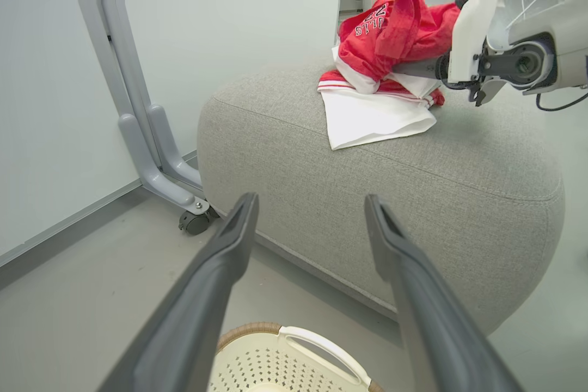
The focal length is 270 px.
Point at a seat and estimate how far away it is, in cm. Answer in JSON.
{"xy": [445, 179], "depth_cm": 31.2}
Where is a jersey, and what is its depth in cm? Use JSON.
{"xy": [391, 38], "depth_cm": 32.0}
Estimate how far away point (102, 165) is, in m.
0.593
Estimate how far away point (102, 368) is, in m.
0.429
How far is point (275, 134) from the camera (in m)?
0.399
